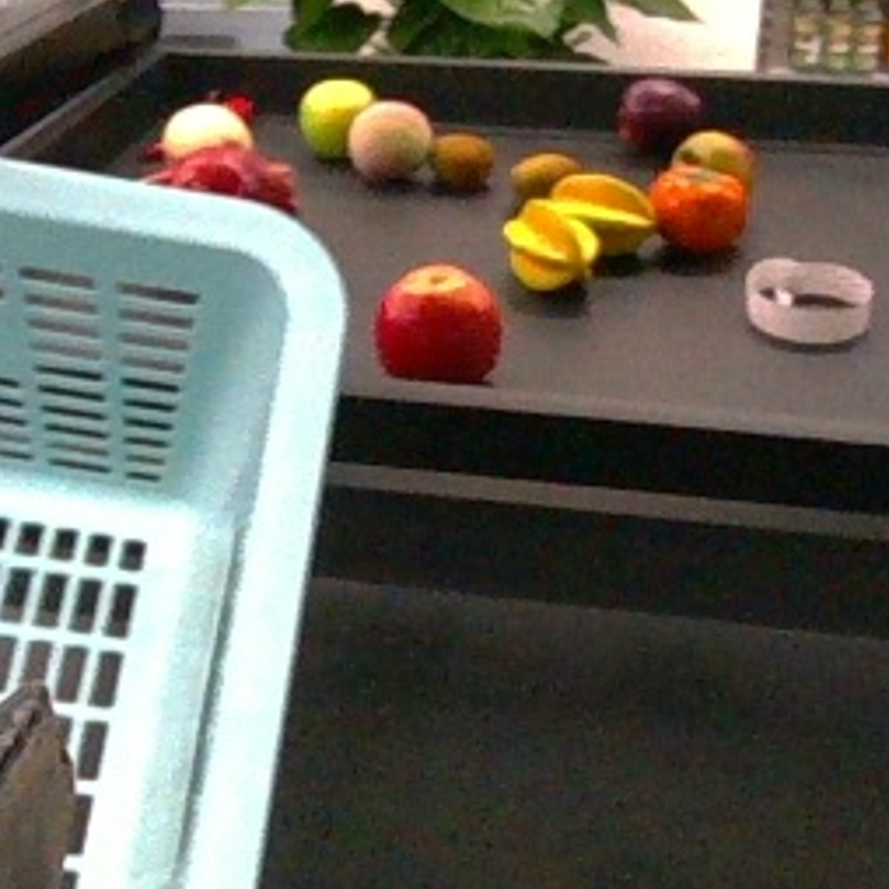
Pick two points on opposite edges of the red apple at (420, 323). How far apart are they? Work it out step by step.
Physical size: about 9.0 cm
Edges: (376, 323), (502, 323)
Size in the image = 502 - 376 = 126 px
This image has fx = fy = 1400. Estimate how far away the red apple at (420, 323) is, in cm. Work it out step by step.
Depth = focal length * physical size / size in the image = 1400 * 9.0 / 126 = 100.0 cm
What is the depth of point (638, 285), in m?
1.13
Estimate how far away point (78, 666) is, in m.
0.57
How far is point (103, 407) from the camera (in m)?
0.53
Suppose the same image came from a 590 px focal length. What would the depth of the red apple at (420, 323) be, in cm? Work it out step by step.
Depth = focal length * physical size / size in the image = 590 * 9.0 / 126 = 42.1 cm
